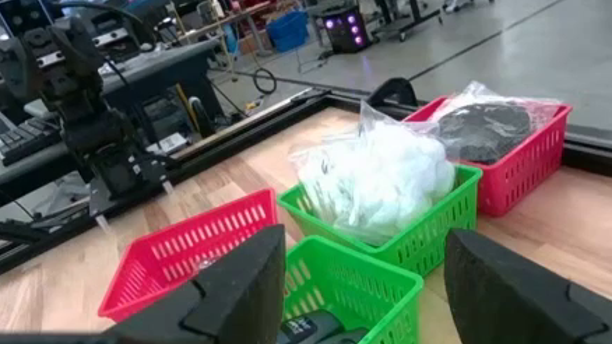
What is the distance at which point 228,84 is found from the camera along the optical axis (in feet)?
17.267

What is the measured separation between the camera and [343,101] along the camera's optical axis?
767 mm

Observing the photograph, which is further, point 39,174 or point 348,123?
point 39,174

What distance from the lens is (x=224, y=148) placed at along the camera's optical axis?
763mm

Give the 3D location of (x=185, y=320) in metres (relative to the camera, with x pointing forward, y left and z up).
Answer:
(0.062, 0.016, -0.020)

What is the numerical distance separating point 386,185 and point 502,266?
0.813 feet

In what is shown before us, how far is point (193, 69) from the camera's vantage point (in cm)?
128.4

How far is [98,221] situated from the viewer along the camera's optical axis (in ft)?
2.295

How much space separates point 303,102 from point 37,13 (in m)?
0.454

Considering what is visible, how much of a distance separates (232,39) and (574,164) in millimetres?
5308

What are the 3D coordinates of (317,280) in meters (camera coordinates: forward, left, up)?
(0.340, -0.009, -0.081)

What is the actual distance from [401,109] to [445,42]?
3.955 metres

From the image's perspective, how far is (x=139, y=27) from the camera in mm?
536

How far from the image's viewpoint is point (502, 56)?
3396 millimetres

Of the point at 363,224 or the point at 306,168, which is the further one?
the point at 306,168

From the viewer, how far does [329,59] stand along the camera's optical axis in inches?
202.70

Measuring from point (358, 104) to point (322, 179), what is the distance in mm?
332

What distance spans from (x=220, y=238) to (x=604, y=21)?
12.666 ft

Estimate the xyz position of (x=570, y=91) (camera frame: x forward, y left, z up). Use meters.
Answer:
(2.520, -1.518, 0.460)

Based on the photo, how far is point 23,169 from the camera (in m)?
1.002

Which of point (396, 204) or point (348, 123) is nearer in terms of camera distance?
point (396, 204)

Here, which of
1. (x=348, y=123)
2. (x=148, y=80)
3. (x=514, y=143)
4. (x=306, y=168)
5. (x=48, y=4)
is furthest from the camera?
(x=148, y=80)

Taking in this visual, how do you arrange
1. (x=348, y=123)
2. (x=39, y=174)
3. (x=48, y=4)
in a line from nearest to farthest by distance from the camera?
(x=48, y=4) → (x=348, y=123) → (x=39, y=174)
